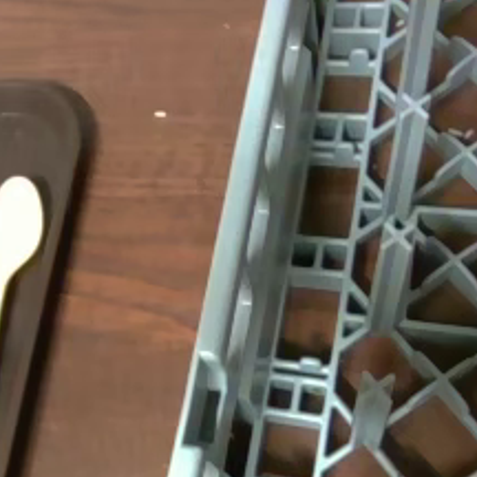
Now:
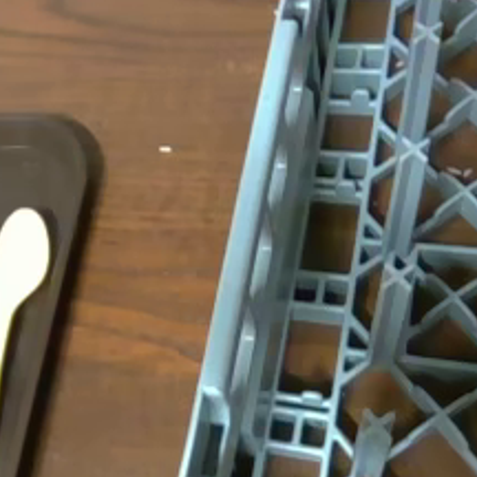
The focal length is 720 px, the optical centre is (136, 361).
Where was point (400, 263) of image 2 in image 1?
[400, 225]
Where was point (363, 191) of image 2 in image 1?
[362, 153]
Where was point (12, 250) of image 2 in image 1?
[5, 220]
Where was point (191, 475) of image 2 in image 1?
[187, 442]
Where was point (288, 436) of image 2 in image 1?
[286, 403]
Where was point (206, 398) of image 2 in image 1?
[202, 364]
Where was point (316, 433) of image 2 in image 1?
[315, 400]
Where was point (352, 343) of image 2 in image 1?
[351, 308]
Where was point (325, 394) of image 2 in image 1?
[324, 360]
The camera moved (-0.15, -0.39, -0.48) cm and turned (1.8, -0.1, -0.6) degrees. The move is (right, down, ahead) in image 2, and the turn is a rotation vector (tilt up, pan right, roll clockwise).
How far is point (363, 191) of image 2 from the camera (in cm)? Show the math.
Match in image 1: (362, 153)
Lens distortion: small
Without the rotation = (362, 153) rotated by (-1.8, 0.1, 0.6) degrees = (363, 180)
Disparity in y = 180 − 191 = -11 px
Pixels from centre = 180 − 361 = -181 px
Depth = (focal length × move down − pixels from centre × move ahead) / disparity = (720 × (-0.39) − (-181) × (-0.48)) / (-11) = (-280.8 − 86.88) / (-11) = -367.68 / (-11) = 33.4 cm
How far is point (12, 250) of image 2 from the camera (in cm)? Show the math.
Match in image 1: (5, 220)
Lens distortion: small
Without the rotation = (5, 220) rotated by (-1.8, 0.1, 0.6) degrees = (8, 242)
Disparity in y = 242 − 250 = -8 px, too small to triangulate
Depth ≈ 38.5 cm
